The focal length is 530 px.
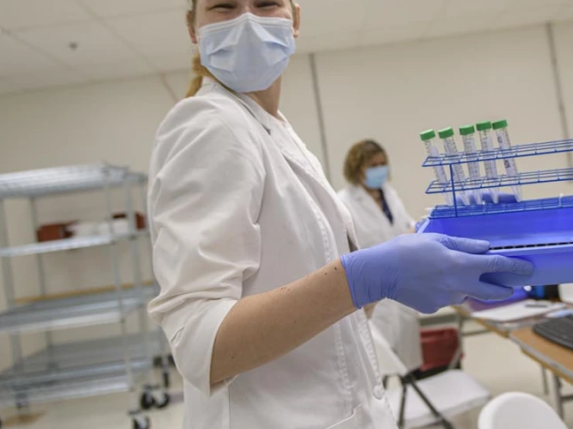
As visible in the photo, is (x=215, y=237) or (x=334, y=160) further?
(x=334, y=160)

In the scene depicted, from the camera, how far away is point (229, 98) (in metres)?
0.82

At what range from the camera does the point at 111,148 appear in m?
4.86

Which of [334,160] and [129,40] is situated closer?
[129,40]

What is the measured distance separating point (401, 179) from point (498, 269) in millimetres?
4112

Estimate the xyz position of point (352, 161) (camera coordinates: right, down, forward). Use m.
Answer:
(0.40, -0.32, 3.12)

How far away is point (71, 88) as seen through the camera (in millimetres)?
4847

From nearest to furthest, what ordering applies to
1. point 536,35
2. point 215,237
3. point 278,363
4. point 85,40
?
point 215,237, point 278,363, point 85,40, point 536,35

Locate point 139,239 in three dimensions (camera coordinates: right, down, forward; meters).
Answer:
(-1.25, 0.20, 4.74)

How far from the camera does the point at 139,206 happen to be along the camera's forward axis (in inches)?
192

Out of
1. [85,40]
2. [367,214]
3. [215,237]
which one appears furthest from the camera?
[85,40]

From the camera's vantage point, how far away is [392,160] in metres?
4.66

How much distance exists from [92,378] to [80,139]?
2066 millimetres

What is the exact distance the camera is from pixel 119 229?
4028 mm

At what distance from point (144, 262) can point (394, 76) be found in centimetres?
281

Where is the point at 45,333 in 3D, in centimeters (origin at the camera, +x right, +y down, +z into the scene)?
(-203, 100, 484)

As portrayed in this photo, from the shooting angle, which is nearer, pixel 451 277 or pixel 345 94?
pixel 451 277

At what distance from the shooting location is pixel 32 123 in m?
4.89

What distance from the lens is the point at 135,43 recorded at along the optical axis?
3.90 m

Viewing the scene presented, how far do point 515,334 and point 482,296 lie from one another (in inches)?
50.0

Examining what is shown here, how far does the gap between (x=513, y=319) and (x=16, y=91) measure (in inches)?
180

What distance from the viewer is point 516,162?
823mm

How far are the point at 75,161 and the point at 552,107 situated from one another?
4322 mm
